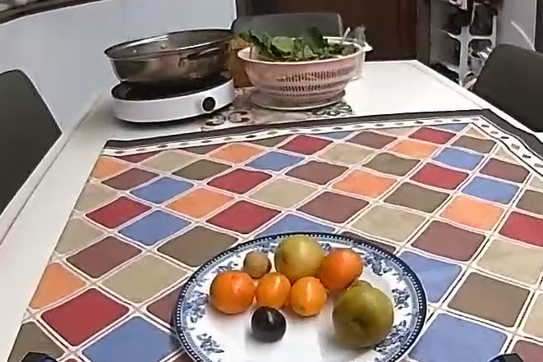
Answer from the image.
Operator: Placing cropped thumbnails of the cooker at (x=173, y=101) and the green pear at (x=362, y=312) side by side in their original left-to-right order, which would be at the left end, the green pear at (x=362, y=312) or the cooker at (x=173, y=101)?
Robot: the cooker
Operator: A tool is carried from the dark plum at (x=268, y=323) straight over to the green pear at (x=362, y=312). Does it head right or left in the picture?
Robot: right
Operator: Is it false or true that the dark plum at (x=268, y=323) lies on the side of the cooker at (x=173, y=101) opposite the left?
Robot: true
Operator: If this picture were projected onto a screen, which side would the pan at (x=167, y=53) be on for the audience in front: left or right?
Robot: left
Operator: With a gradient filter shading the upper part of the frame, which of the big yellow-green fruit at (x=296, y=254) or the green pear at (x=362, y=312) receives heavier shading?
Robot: the big yellow-green fruit
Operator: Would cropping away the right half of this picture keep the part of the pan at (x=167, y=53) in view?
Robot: yes
